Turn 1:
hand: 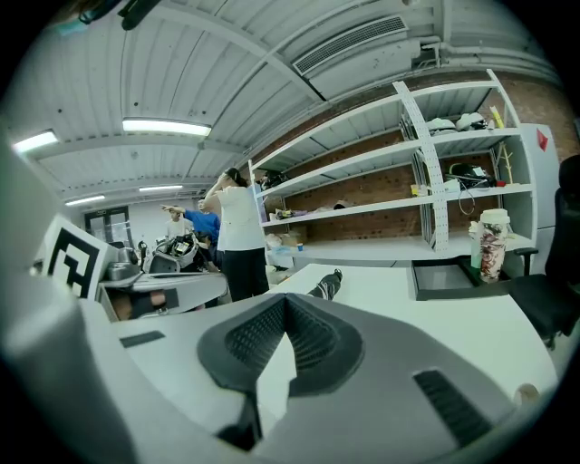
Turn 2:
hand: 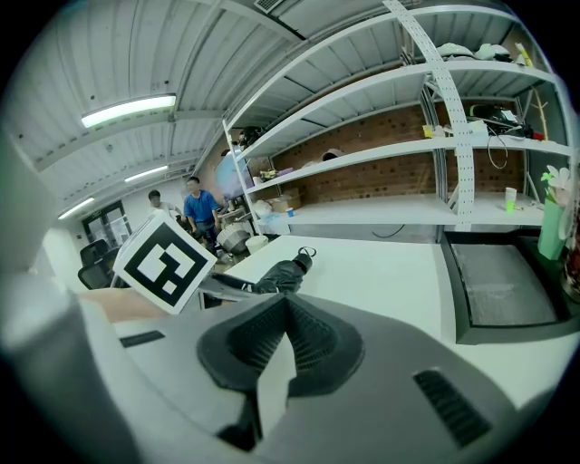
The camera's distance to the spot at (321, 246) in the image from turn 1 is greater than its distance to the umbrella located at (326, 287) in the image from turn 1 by four feet.
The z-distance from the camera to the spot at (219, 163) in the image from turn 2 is seven feet.
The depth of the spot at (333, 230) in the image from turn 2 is six feet.
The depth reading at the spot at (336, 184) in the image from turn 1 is six feet.
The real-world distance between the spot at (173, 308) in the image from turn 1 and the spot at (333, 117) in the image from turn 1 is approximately eight feet.
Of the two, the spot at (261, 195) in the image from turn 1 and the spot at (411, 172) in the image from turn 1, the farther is the spot at (261, 195) in the image from turn 1.
